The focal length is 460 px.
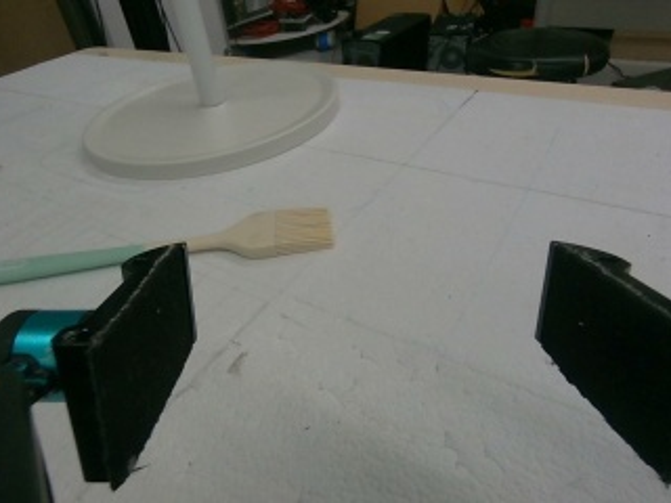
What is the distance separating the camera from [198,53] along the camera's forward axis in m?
0.344

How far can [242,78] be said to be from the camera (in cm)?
41.7

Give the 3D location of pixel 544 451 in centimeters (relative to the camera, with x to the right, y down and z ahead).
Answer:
(6.3, 6.1, 13.9)

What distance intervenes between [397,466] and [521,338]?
0.069 m

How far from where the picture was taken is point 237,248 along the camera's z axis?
0.742ft

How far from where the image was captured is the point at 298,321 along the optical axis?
0.619 ft

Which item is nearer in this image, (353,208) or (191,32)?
(353,208)

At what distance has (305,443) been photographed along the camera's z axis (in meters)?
0.147

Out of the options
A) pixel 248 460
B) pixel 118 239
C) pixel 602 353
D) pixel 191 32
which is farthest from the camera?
pixel 191 32

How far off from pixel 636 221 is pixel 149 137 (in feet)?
1.011

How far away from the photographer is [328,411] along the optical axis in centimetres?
15.6

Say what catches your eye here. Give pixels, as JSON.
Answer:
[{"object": "brush", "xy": [135, 252]}]

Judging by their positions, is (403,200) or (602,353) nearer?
(602,353)

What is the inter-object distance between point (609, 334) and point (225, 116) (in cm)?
32.1

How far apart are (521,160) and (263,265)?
0.166 meters

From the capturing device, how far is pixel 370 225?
0.773 feet

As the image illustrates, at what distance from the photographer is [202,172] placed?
11.68 inches

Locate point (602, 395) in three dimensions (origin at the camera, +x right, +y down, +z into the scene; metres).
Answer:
(0.048, 0.026, 0.083)
